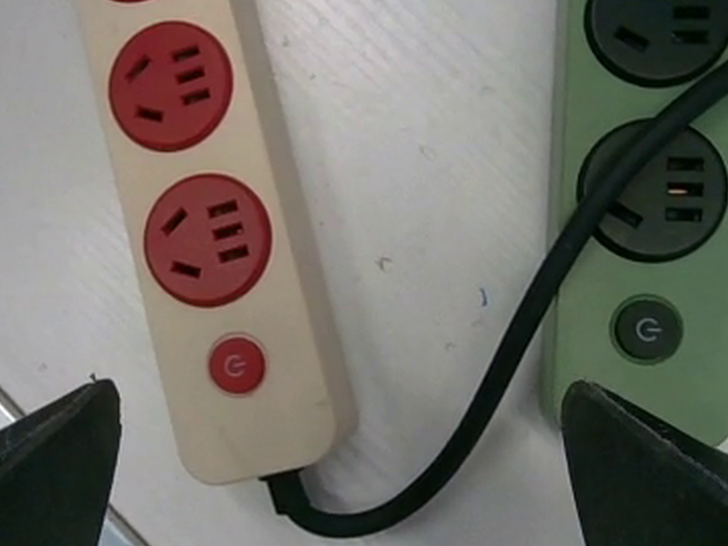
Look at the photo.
Measured from the camera, point (662, 134) is 199 millimeters away.
From the lens, point (495, 216) is about 237 millimeters away.
Point (311, 171) and point (698, 433) differ in depth, and the closer of them is point (698, 433).
